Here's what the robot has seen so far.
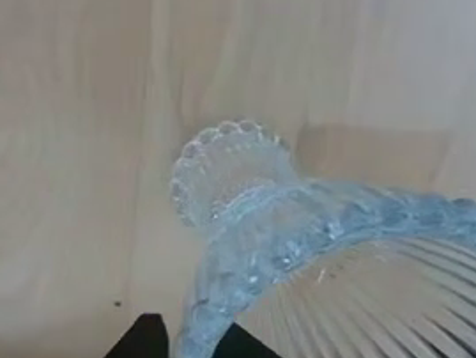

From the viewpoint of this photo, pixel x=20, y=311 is 18 cm away.
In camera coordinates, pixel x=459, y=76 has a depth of 20 cm.
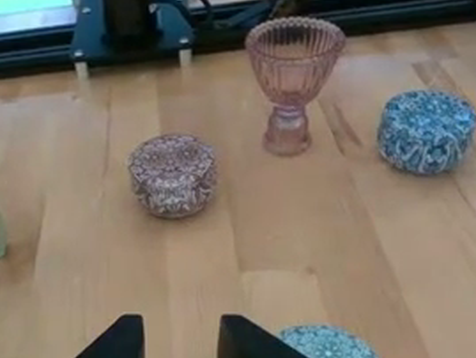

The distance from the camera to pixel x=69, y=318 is 36 cm.
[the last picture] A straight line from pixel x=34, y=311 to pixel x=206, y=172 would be 15 cm long.
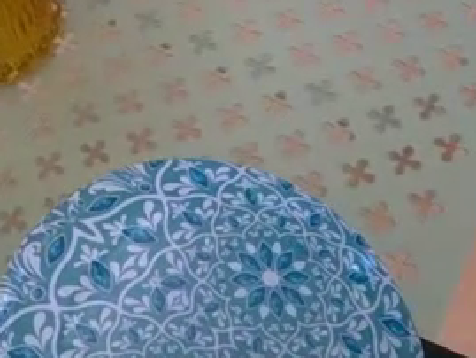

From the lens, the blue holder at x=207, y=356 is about 7 cm away.
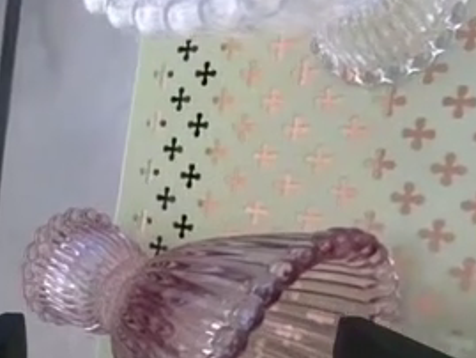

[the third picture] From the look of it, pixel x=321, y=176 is 14 cm from the camera.
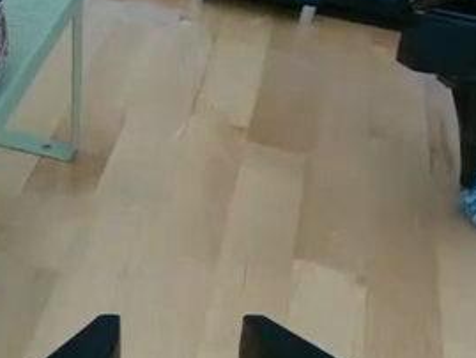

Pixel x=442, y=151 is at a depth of 51 cm.
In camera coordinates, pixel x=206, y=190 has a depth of 42 cm.
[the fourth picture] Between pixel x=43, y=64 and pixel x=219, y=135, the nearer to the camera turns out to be pixel x=219, y=135.
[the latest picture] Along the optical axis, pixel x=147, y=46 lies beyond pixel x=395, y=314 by 15 cm.
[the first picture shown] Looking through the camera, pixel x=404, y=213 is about 11 cm away.
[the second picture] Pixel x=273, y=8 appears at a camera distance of 63 cm.
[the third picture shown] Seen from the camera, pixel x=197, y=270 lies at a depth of 8 cm.
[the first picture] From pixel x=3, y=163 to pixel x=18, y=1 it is 5 cm.
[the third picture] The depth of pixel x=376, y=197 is 14 cm.
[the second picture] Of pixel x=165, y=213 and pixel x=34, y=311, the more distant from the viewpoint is pixel x=165, y=213.
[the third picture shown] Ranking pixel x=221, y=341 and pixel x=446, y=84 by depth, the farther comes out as pixel x=446, y=84.
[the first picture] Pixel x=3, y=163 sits 16 cm from the camera.
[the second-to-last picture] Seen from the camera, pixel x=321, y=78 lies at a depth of 17 cm.
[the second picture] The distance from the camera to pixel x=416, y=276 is 39 cm.
